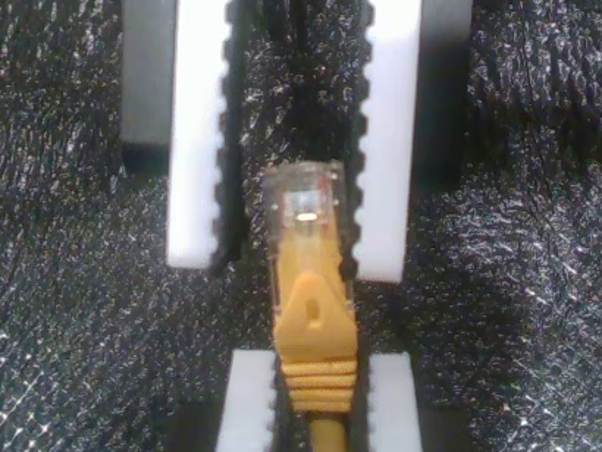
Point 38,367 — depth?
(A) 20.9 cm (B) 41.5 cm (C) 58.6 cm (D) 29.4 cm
(B)
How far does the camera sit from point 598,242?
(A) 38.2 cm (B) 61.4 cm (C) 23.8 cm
(A)
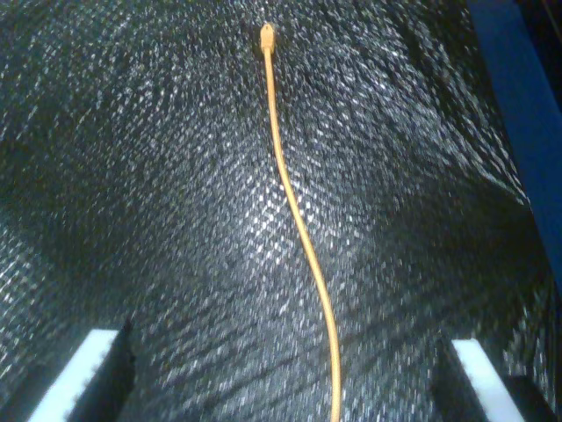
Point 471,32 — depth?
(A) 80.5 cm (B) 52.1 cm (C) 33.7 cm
(B)
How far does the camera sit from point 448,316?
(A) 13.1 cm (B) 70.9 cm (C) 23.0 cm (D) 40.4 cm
(D)
